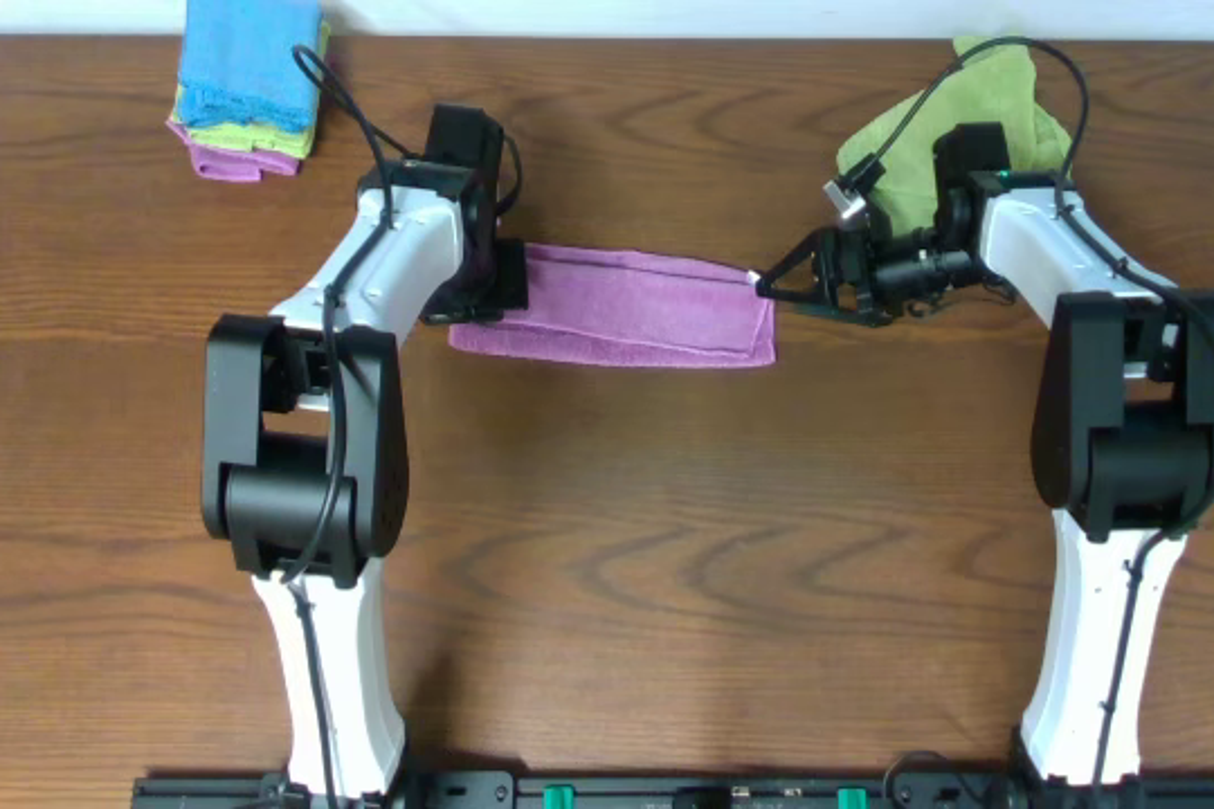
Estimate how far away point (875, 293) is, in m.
0.849
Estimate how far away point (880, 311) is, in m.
0.890
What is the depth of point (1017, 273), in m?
0.711
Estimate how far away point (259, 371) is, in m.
0.522
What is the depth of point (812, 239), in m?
0.850
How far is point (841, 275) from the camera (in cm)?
84.3
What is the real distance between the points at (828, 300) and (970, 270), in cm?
11.7
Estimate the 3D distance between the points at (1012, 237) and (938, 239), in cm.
14.2
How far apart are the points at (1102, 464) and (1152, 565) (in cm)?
8.1
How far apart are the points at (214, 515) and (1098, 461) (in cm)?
47.9
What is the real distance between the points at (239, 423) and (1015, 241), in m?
0.508
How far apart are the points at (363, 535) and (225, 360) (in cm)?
11.3
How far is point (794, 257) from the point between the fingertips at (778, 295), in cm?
7.2
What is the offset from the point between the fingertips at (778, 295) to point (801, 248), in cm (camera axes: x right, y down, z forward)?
1.2, -3.2, -7.3
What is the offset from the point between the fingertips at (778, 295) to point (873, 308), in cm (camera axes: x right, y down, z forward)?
7.8, 1.6, -4.2
